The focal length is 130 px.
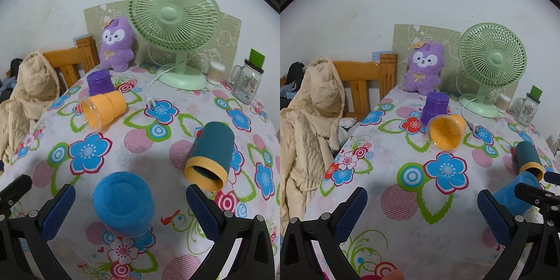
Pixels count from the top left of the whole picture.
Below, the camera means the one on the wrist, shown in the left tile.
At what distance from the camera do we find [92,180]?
0.195 m

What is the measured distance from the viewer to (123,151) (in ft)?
0.743

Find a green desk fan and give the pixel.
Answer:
(177, 32)

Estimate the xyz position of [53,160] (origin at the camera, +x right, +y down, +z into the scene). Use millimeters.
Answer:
(-167, 39, 216)

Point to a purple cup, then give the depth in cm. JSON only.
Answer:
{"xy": [99, 83], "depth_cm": 25.0}

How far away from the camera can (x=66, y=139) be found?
0.813ft

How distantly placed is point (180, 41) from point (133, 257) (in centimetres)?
40.1

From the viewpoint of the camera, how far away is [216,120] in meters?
0.271

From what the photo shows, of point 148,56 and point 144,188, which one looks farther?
point 148,56

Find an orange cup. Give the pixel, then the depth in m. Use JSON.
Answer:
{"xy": [103, 110], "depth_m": 0.217}

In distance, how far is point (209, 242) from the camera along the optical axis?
128 mm

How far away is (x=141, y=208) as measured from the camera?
9.8 cm

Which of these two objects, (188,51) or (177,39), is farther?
(188,51)

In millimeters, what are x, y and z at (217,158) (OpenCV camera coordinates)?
(101, 22, 149)

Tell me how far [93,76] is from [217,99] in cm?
32.9

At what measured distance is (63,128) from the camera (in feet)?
0.878

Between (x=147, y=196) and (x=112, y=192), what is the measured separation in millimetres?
31

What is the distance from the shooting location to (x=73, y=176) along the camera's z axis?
197mm

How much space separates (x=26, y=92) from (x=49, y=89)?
0.133 meters

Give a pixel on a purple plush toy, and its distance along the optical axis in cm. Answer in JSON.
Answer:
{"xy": [115, 50], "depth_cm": 37.1}

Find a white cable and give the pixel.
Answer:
(151, 99)

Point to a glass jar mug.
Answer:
[247, 84]

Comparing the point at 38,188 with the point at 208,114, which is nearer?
the point at 38,188
